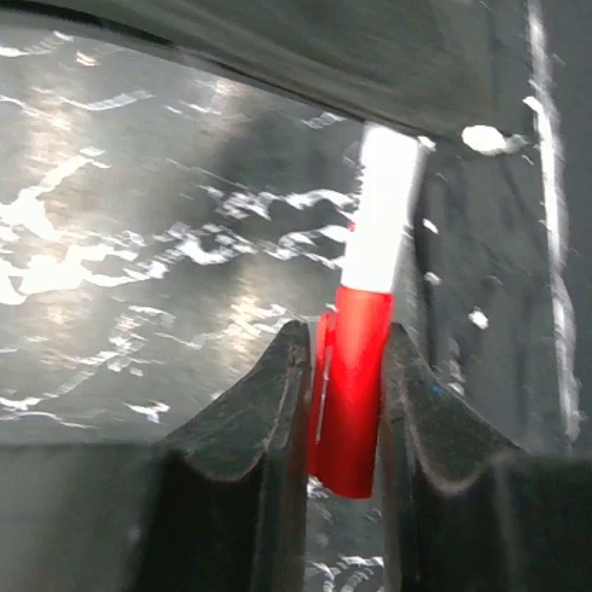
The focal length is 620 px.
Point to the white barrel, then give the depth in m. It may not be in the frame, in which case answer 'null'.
<383, 215>, 0.118 meters
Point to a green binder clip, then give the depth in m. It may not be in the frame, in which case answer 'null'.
null
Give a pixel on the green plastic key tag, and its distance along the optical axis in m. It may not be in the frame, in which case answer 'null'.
null
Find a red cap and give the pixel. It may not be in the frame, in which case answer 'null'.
<346, 394>
